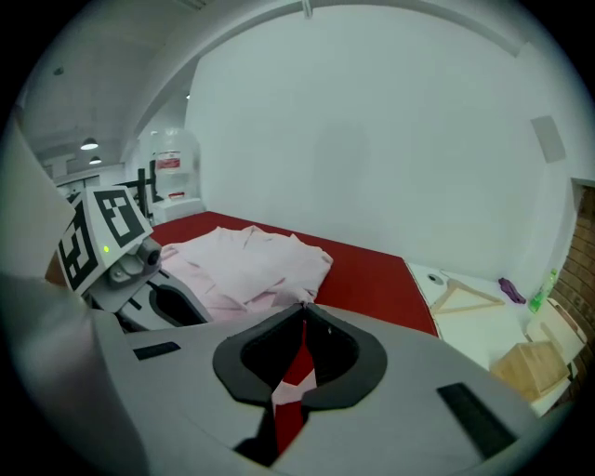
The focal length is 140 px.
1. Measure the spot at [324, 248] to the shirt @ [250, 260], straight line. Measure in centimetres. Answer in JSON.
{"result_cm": 27.5}
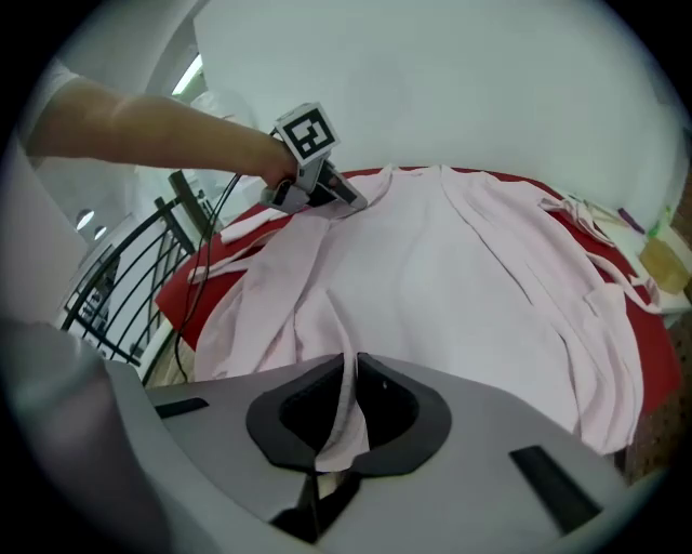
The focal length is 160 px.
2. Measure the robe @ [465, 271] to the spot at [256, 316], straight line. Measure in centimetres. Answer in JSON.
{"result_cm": 24.1}
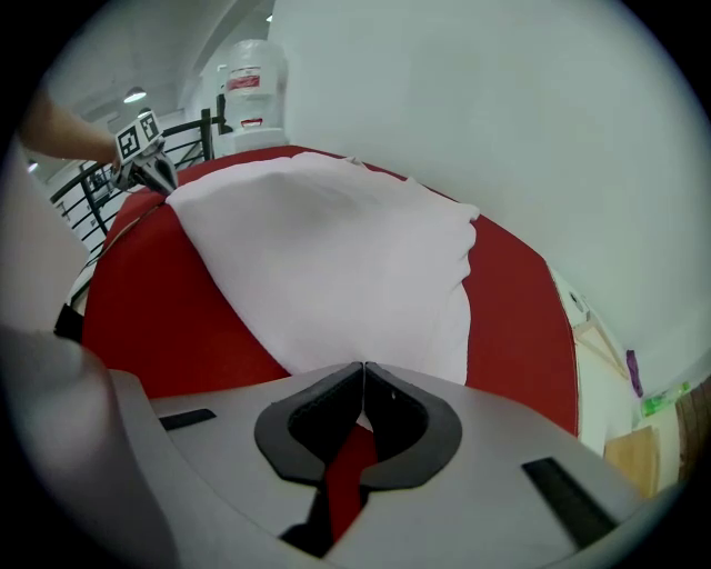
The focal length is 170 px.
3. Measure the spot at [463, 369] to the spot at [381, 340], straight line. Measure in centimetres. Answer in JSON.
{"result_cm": 7.0}
